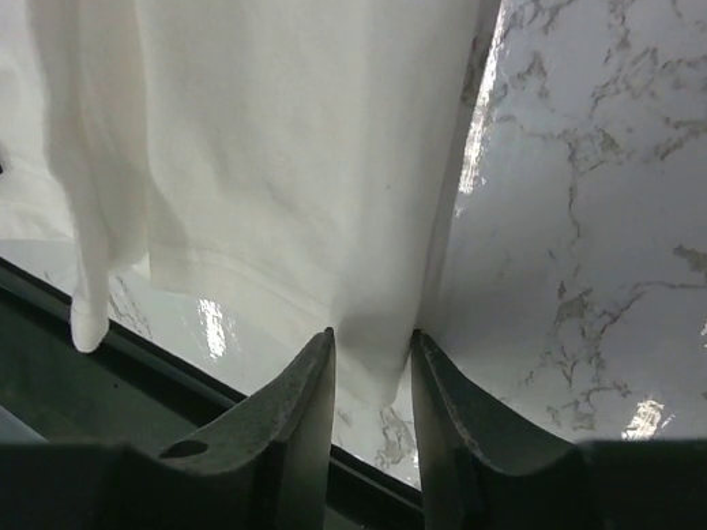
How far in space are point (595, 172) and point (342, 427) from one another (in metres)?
0.127

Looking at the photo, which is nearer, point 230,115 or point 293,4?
point 293,4

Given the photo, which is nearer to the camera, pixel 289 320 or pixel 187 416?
pixel 289 320

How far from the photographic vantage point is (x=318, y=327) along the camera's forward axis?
16.6 cm

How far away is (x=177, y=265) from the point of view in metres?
0.191

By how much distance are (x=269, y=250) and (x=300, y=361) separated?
0.171 ft

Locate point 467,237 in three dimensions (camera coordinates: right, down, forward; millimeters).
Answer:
(28, -7, 128)

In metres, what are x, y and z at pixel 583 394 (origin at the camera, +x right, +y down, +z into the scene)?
(0.057, 0.032, 0.129)

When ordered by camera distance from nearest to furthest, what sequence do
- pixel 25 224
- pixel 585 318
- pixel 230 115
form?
pixel 585 318
pixel 230 115
pixel 25 224

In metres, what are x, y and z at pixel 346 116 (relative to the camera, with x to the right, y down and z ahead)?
(-0.001, -0.035, 0.127)

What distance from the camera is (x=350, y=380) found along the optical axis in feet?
0.553

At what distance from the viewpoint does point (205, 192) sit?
6.50 inches

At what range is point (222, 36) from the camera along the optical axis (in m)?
0.136

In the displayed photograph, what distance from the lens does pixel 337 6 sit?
115 millimetres

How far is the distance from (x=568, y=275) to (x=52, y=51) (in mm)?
148

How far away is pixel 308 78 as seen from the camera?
128 mm

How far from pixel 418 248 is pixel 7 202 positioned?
0.203 m

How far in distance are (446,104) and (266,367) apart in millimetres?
125

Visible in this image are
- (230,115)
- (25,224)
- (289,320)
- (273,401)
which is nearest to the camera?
(273,401)

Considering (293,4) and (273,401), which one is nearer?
(273,401)

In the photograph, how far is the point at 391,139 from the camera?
0.121 metres

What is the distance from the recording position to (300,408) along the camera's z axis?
9.2 cm

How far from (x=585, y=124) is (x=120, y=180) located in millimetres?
143
